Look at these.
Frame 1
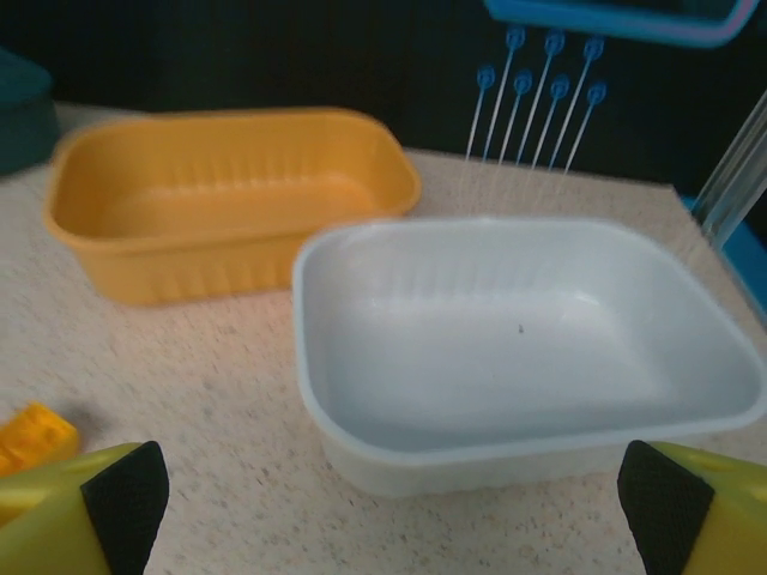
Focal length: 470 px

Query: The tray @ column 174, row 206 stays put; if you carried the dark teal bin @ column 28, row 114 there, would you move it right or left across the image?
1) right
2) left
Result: 1
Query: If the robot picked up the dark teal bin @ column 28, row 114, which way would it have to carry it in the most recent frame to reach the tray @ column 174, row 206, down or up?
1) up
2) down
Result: 2
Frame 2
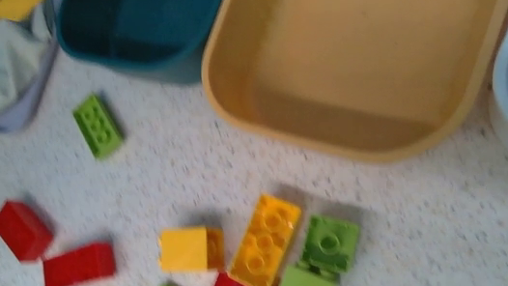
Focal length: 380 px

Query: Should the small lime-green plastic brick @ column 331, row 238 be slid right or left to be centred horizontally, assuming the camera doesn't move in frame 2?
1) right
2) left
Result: 2
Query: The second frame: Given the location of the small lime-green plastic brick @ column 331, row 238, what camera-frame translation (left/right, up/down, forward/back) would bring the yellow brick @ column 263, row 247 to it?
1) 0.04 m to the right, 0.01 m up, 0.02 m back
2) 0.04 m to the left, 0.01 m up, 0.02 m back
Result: 1
